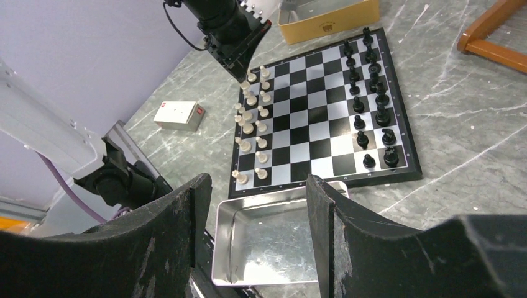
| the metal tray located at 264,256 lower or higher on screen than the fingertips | Lower |
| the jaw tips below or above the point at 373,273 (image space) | Above |
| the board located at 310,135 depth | 43 cm |
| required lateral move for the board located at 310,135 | Right |
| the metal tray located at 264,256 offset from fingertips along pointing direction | 5 cm |
